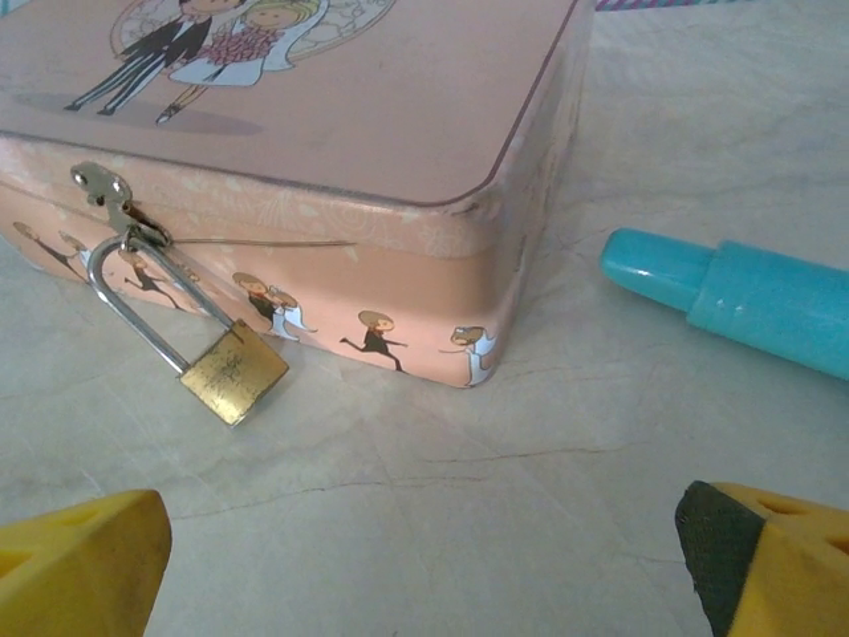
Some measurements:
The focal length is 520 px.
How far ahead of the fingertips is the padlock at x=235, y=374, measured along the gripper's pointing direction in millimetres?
About 88 mm
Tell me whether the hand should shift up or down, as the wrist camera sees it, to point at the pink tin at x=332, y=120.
Up
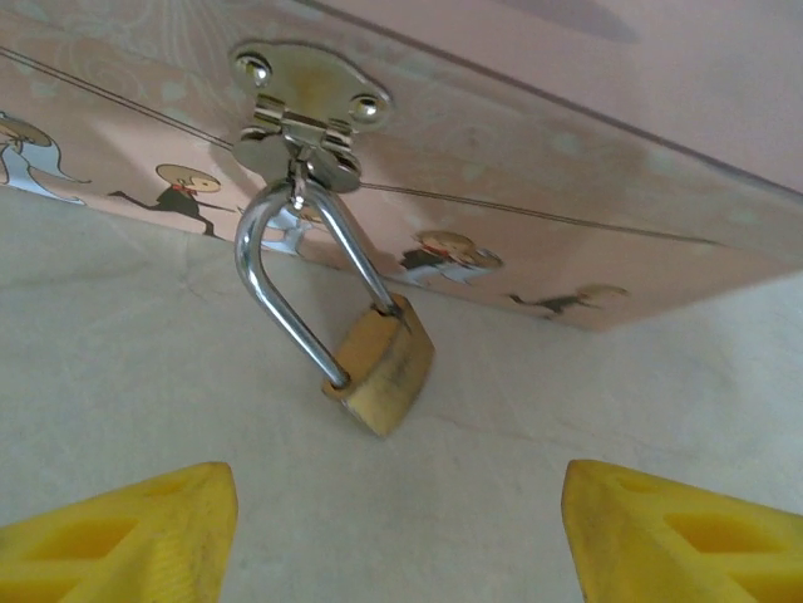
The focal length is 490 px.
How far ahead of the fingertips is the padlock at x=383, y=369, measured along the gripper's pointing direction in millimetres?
About 29 mm
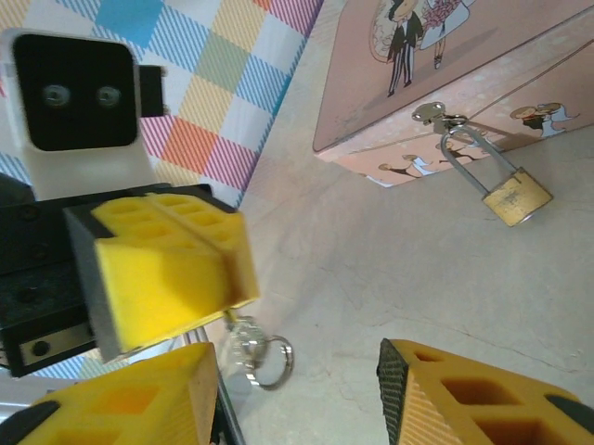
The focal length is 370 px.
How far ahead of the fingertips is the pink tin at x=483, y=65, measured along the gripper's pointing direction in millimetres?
About 138 mm
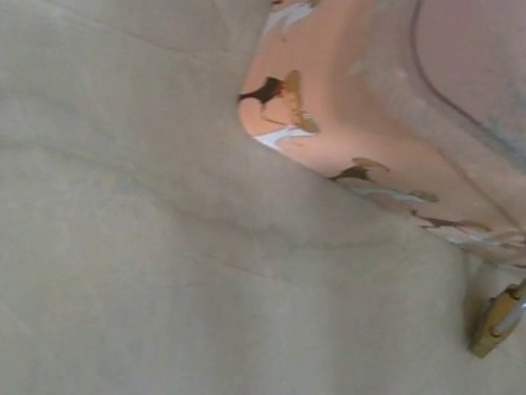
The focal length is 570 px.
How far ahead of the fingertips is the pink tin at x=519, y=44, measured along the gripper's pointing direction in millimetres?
About 96 mm
